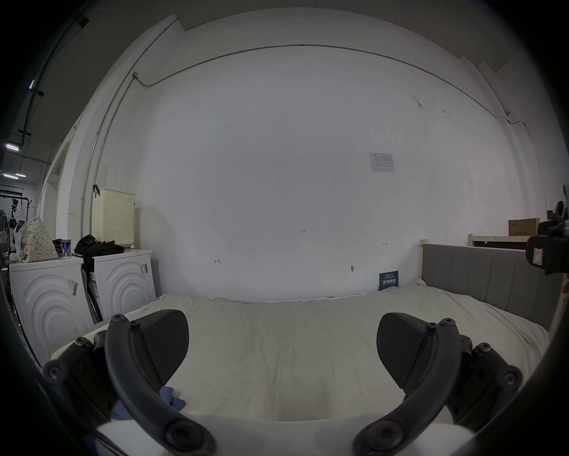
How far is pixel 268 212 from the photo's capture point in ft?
3.798

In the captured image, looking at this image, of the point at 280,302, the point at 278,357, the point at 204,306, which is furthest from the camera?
the point at 280,302

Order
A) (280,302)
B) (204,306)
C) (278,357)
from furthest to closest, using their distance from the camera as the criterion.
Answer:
(280,302), (204,306), (278,357)

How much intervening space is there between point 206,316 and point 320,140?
1.385 meters

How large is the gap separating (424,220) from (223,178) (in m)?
1.653

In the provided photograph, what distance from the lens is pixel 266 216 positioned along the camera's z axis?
1158mm

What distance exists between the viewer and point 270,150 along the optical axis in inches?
45.98

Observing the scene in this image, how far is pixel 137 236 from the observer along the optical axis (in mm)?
1230

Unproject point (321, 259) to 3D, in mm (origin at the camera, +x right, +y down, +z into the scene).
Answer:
(255, 207, 1129)

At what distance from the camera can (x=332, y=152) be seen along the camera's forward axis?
1145 mm

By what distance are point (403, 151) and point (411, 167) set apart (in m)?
0.149

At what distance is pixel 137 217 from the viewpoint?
123.4 centimetres

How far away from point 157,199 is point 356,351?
174.4cm

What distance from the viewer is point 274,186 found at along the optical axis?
3.805 feet

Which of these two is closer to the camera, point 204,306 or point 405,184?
point 204,306

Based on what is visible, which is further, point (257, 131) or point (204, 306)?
point (257, 131)

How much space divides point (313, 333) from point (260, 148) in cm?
122.3

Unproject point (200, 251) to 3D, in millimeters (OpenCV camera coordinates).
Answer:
(-644, 173, 1182)

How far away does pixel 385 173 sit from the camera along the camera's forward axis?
1.121 m

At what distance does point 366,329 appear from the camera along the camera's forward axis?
595 mm

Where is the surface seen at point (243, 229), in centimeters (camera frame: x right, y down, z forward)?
(-29.3, 0.7, 116.5)

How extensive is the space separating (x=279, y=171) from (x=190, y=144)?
84.9 centimetres

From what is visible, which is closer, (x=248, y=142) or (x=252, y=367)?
(x=252, y=367)
